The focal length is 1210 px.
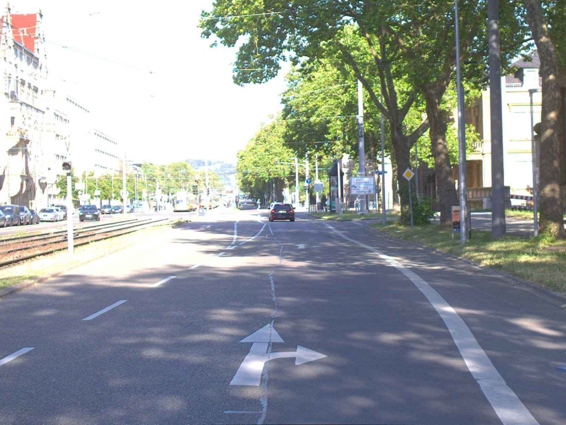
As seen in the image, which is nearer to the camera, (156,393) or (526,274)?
(156,393)

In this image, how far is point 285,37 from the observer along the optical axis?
50476mm

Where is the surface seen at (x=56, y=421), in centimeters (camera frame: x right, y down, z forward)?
(-165, 151, 883)

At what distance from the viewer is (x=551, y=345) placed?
13.9m

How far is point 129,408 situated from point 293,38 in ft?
149

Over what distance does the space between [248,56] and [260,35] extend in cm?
493

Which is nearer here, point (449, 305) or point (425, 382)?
point (425, 382)

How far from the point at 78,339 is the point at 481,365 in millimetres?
4834

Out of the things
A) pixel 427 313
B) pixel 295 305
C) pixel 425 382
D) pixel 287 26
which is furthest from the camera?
pixel 287 26

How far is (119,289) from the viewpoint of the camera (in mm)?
22380

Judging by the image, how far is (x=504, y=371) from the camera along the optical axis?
11.7 m

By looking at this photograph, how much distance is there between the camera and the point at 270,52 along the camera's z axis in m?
50.6

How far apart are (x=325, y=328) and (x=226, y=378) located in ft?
14.7

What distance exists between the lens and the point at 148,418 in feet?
29.4

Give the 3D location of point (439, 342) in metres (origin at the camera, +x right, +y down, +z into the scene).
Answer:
(1.81, 1.49, 13.98)

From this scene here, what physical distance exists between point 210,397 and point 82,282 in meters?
15.0

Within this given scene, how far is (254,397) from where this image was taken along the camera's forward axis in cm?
996

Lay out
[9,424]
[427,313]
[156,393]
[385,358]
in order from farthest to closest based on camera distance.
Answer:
[427,313] > [385,358] > [156,393] > [9,424]

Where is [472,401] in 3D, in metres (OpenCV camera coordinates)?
(1.57, 1.55, 10.01)

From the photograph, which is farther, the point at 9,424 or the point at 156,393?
the point at 156,393

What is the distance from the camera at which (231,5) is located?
49936mm

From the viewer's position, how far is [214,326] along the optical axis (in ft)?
51.6

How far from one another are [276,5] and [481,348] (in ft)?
112
